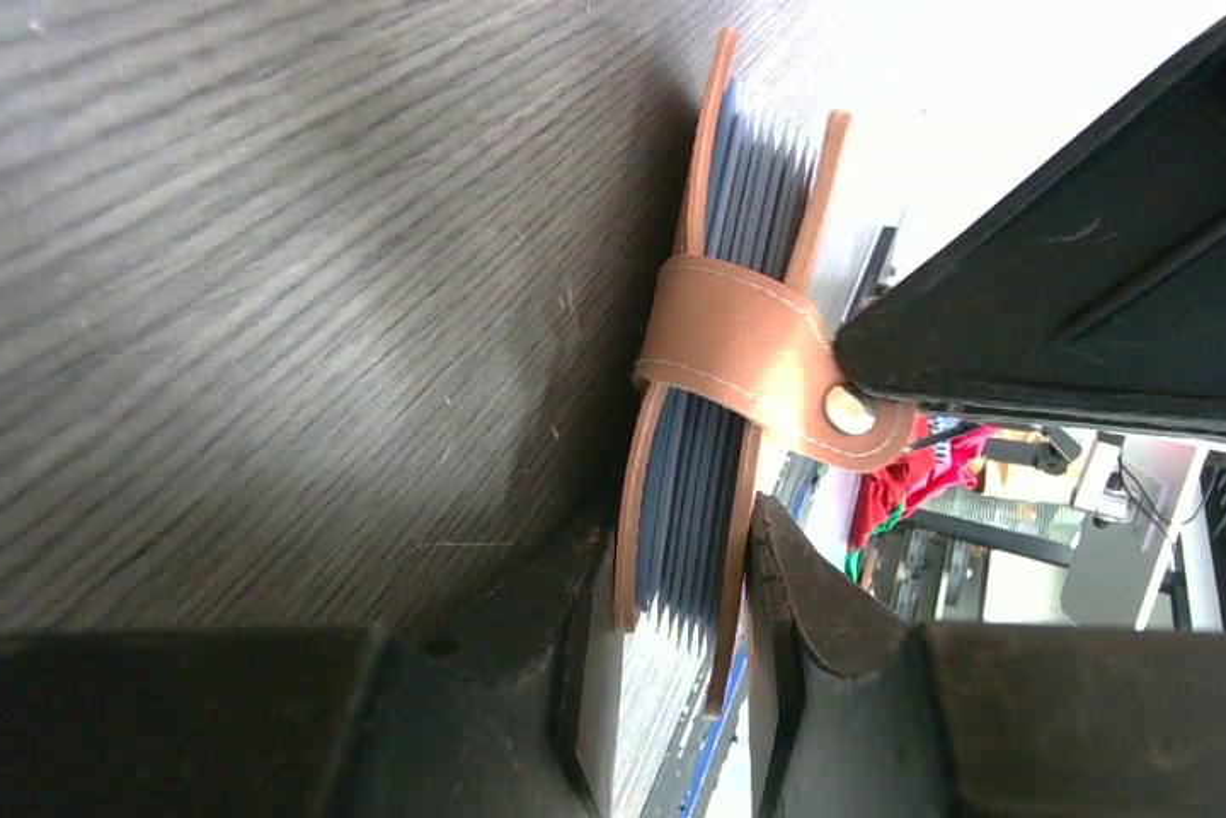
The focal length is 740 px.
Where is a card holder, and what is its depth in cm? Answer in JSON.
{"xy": [738, 336], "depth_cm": 12.0}
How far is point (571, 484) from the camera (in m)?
0.14
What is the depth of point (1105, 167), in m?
0.12
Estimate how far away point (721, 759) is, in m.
0.35
